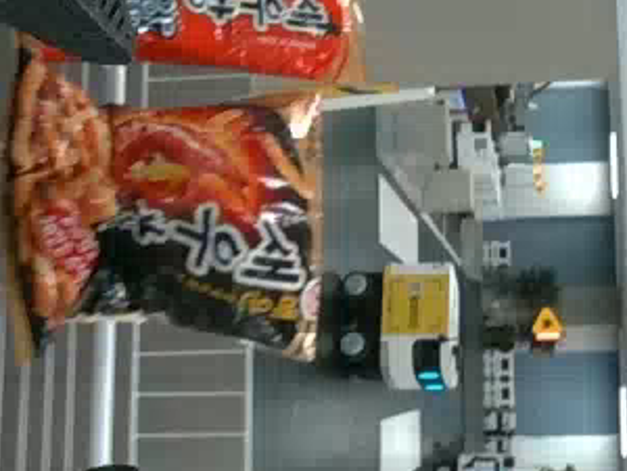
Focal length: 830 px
distance from pixel 109,141 to the black-and-orange bag at 168,216 is roughly 6.3 cm
Of pixel 86,135 and pixel 469,74, the camera is farther from pixel 469,74.
The distance between the camera and the black-and-orange bag at 168,216 comes out to 47.9 cm.
From the viewpoint of this photo, pixel 203,143 is 49.0 cm away.
Judging by eye, pixel 47,70 is 48.6 cm from the camera.
The depth at pixel 356,49 is 56.2 cm.
